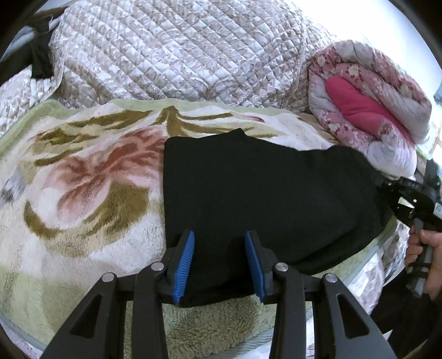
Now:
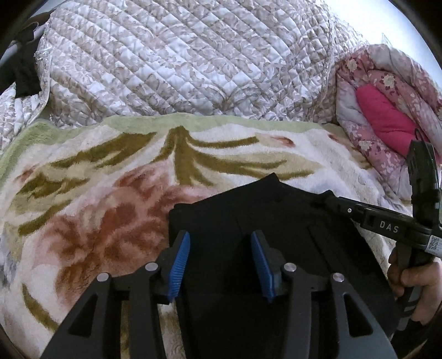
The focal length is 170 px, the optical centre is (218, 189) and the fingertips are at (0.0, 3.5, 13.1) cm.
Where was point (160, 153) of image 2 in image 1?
[156, 120]
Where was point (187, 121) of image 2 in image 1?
[177, 104]
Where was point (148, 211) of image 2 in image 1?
[146, 148]
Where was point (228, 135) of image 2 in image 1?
[208, 112]
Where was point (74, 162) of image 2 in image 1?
[87, 124]
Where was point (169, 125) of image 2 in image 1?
[163, 106]
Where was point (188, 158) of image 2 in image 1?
[177, 125]
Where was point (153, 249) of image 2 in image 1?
[148, 165]
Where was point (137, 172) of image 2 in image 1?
[138, 130]
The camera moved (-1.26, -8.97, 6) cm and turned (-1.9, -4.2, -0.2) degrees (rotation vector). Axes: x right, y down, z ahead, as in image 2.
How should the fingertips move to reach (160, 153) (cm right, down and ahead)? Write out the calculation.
Same point in image 1: (156, 120)
Lens distortion: too large to triangulate
Depth: about 24.0 cm
Right of the camera: about -8.7 cm
Down from the camera: about -5.4 cm
From the fingertips = (right, down, depth) - fingertips = (-8.7, -5.4, 24.0) - (0.0, 3.5, 13.1) = (-8.7, -8.9, 10.9) cm
Between the fingers? no
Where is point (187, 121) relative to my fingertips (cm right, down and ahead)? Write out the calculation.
Same point in image 1: (177, 104)
Lens distortion: too large to triangulate
Depth: about 30.9 cm
Right of the camera: about -6.0 cm
Down from the camera: about -13.3 cm
From the fingertips = (right, down, depth) - fingertips = (-6.0, -13.3, 30.9) - (0.0, 3.5, 13.1) = (-6.0, -16.8, 17.8) cm
Between the fingers? no
